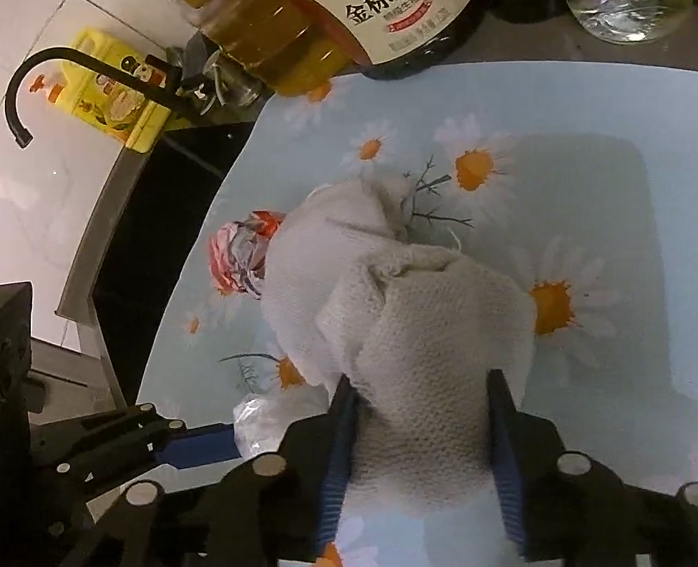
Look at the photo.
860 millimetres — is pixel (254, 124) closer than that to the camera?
yes

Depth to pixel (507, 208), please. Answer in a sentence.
The estimated depth of pixel (507, 208) from the camera is 166 millimetres.

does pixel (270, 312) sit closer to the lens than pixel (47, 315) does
yes

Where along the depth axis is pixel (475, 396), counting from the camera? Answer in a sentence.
The distance between the lens and pixel (475, 396) is 99 millimetres.

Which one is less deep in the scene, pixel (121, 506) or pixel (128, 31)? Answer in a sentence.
Of the two, pixel (121, 506) and pixel (128, 31), the one nearest the camera is pixel (121, 506).

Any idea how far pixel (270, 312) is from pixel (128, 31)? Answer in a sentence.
The actual distance between pixel (270, 312) and pixel (128, 31) is close to 765 millimetres.

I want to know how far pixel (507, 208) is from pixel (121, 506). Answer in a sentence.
The Euclidean distance from pixel (507, 208) to pixel (121, 506) measures 165 millimetres.

